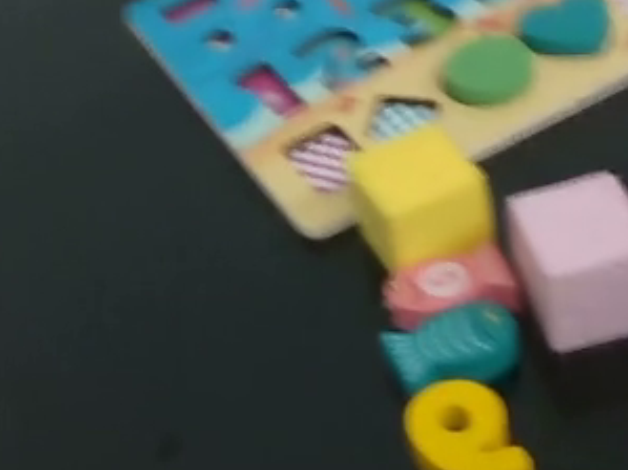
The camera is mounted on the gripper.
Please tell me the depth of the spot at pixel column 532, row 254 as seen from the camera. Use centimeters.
That's 38.8 centimeters.
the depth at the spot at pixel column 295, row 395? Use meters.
Somewhere near 0.406 meters.
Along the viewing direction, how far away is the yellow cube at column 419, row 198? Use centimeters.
Somewhere near 41.2 centimeters.
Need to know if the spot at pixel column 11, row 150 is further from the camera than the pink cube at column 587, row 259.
yes
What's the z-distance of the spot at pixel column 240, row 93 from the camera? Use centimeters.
Roughly 51.5 centimeters.
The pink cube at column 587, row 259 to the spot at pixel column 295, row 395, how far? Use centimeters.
Roughly 10.1 centimeters in a straight line.
